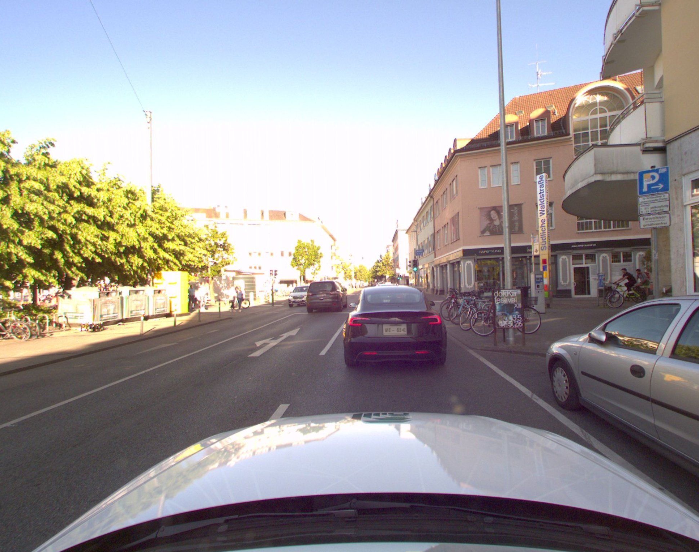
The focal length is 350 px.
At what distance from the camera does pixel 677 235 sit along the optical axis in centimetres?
718

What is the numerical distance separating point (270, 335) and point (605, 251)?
22.7 meters

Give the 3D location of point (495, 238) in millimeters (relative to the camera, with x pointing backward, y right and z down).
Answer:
(-25138, 10824, -2734)

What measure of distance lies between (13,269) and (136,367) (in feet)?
34.2

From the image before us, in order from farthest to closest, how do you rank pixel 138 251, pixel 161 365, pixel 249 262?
pixel 249 262
pixel 138 251
pixel 161 365

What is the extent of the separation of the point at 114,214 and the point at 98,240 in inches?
88.1

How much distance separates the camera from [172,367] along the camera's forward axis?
7.12 m

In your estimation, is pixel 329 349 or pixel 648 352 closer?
pixel 648 352

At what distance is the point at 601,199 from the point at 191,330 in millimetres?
14870

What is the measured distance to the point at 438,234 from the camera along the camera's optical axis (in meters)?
37.0

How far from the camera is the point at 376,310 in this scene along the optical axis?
5.72 metres

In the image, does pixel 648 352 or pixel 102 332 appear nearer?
pixel 648 352

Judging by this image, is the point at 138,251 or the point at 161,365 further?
the point at 138,251

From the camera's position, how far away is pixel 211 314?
69.4 ft

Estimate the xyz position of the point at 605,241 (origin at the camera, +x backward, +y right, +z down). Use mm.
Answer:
(-22043, 17044, -2236)

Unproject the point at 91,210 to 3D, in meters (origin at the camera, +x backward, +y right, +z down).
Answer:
(-14.92, -10.25, -2.58)

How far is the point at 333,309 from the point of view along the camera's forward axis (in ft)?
58.9

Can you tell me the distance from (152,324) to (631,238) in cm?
2778

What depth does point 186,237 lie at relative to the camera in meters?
21.8

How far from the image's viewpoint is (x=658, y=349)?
2545 mm

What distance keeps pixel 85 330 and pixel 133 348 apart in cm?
522

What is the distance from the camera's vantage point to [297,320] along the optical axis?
15.3m

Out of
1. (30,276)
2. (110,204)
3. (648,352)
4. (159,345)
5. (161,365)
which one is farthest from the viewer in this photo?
(110,204)
